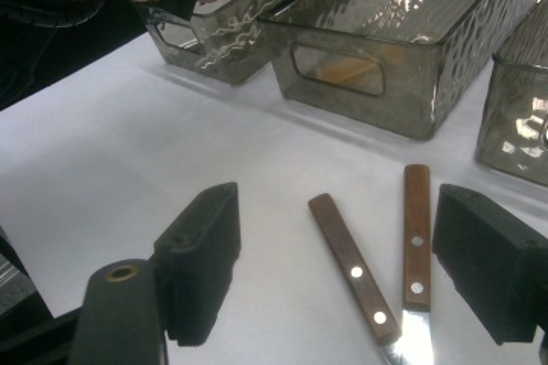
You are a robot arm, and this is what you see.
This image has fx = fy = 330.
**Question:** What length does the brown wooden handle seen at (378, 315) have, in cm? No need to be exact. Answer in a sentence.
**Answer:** It measures roughly 9cm.

